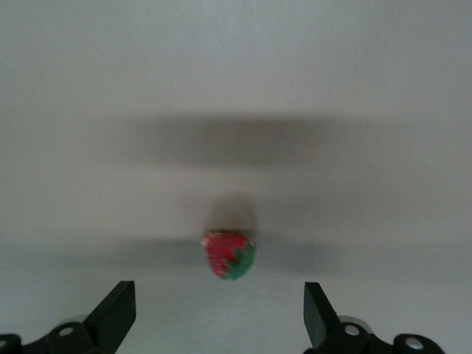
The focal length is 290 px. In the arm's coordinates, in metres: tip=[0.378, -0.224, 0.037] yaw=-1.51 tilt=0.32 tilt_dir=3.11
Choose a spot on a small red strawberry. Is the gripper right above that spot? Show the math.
Small red strawberry: at (229, 256)
Going straight down, the gripper lands at: (221, 274)
Offset right in the picture ≈ 0.005 m
Offset up in the picture ≈ 0.013 m
Picture right, in the arm's axes = (cos(yaw), sin(yaw)) = (cos(-1.51), sin(-1.51)) = (0.061, -0.998)
Picture up, in the arm's axes = (-sin(yaw), cos(yaw)) = (0.998, 0.061)
Move = offset right × picture right + offset up × picture up = 0.005 × (0.061, -0.998) + 0.013 × (0.998, 0.061) = (0.013, -0.004) m
New position = tip + move = (0.378, -0.224) + (0.013, -0.004) = (0.391, -0.228) m
Length of the move = √(0.013² + (-0.004)²) = 0.014 m
Lined up (within 0.02 m)? 0.014 < 0.02, so yes
